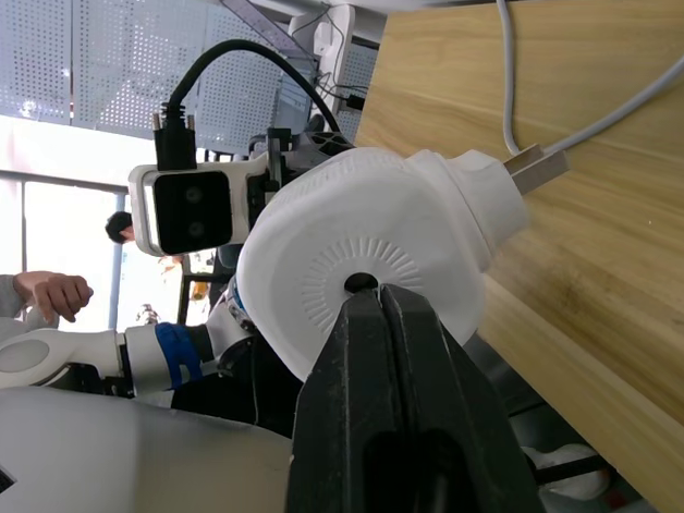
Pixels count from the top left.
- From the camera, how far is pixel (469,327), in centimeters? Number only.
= 11.5
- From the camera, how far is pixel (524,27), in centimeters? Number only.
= 40.1
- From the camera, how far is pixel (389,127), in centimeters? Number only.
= 64.4
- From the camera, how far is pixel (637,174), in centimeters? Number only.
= 29.1
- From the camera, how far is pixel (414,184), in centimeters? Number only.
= 10.4
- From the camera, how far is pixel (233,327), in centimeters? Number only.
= 39.5
